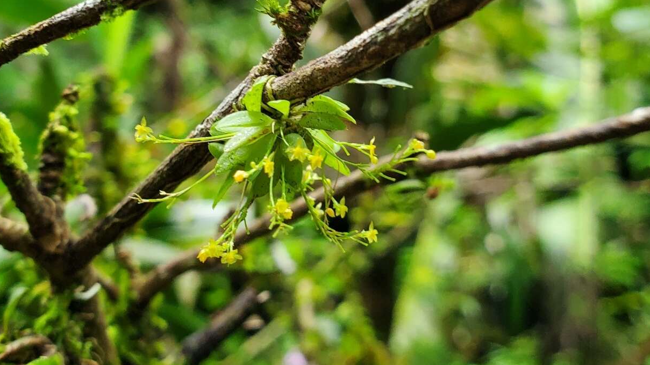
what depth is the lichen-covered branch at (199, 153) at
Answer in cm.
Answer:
~30.1 centimeters
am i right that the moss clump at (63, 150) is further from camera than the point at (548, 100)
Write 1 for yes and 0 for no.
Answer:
0
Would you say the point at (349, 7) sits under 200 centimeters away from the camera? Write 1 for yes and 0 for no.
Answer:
1
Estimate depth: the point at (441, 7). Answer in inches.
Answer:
~11.8 inches
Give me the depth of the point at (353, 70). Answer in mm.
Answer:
~289 millimeters
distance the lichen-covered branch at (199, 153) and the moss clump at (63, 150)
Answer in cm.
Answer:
~10.7 centimeters
